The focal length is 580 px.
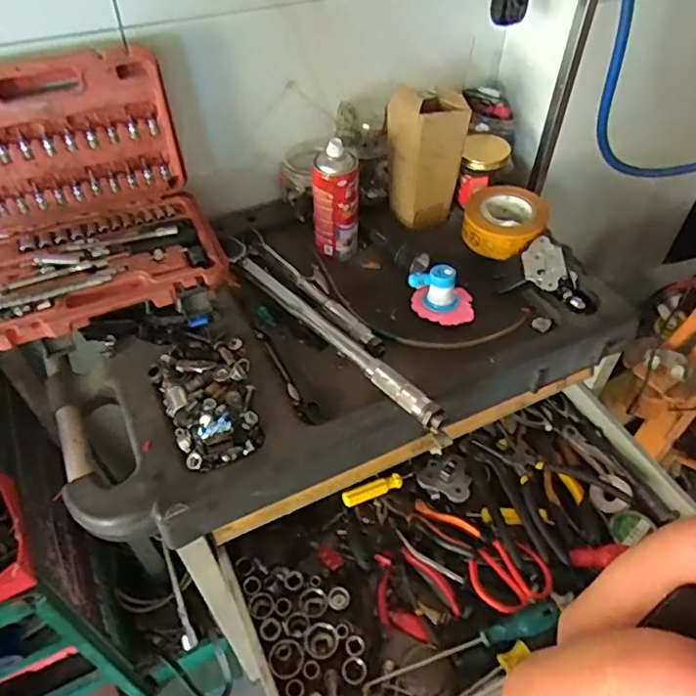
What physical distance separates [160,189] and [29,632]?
0.63 m

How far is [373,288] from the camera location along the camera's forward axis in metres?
0.85

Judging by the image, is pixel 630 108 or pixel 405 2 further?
pixel 630 108

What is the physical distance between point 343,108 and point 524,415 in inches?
21.08

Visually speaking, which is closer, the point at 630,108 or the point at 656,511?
the point at 656,511

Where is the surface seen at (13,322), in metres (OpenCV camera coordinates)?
(-0.366, -0.028, 0.638)

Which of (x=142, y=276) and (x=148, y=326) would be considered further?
(x=148, y=326)

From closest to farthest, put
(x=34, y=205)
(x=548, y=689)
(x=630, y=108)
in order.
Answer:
(x=548, y=689) → (x=34, y=205) → (x=630, y=108)

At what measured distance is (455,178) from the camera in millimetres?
895

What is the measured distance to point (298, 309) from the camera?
2.570ft

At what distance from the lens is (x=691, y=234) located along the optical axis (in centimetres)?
141.1

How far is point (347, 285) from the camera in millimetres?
863

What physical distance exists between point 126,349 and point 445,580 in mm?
500

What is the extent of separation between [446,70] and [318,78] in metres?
0.23

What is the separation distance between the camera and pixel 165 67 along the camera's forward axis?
0.75 meters

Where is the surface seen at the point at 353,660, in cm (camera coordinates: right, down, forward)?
(0.6, 36.3, 67.9)

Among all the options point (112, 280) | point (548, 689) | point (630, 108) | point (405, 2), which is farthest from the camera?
point (630, 108)

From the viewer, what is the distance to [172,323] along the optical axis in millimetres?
773

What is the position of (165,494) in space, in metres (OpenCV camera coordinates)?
(-0.192, 0.154, 0.616)

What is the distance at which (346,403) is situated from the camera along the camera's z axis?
71.0 centimetres

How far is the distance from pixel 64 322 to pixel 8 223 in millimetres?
193

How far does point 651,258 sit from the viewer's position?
1450 mm

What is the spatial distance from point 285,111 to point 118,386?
0.46 meters
